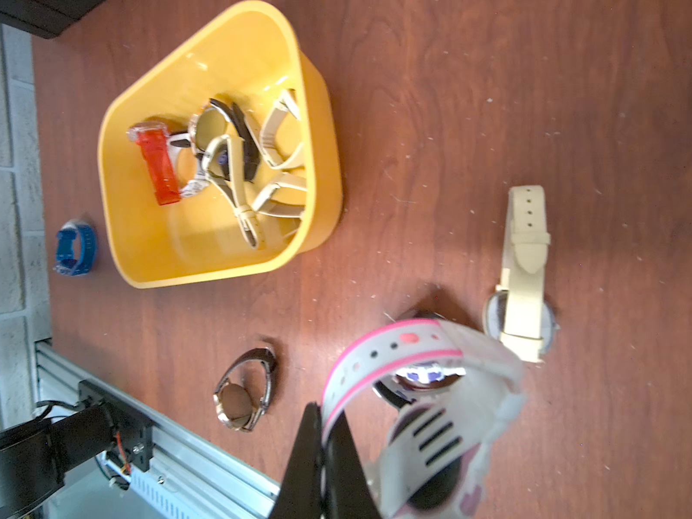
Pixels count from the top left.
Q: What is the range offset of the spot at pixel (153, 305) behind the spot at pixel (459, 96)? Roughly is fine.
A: About 0.16 metres
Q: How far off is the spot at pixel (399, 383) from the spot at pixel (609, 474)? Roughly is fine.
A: About 0.12 metres
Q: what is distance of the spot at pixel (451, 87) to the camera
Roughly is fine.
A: About 0.19 metres
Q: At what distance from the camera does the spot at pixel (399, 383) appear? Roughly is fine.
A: About 0.20 metres
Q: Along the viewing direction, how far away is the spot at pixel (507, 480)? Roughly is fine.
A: About 0.20 metres
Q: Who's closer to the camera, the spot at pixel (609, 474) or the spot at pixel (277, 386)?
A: The spot at pixel (609, 474)
